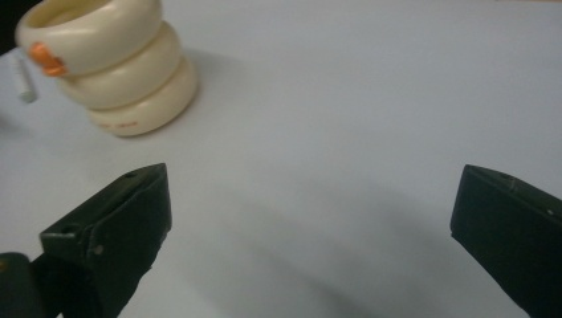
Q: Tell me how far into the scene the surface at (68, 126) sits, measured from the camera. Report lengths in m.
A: 0.285 m
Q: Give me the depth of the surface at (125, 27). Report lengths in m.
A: 0.190 m
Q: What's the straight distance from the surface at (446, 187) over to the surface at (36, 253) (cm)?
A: 27.2 cm
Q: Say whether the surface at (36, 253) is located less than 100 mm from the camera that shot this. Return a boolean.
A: false
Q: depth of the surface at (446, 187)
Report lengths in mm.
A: 169 mm
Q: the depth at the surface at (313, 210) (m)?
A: 0.178 m
